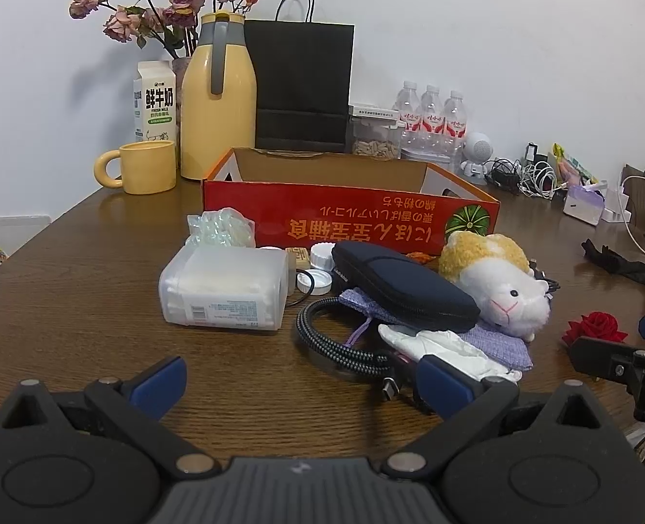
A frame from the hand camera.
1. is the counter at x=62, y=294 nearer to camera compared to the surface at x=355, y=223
yes
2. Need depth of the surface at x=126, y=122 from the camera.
76.5 centimetres
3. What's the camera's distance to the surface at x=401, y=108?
81.5 centimetres
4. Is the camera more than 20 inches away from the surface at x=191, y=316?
no
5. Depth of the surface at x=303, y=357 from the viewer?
23.0 centimetres
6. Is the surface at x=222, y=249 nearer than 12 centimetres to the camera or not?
no
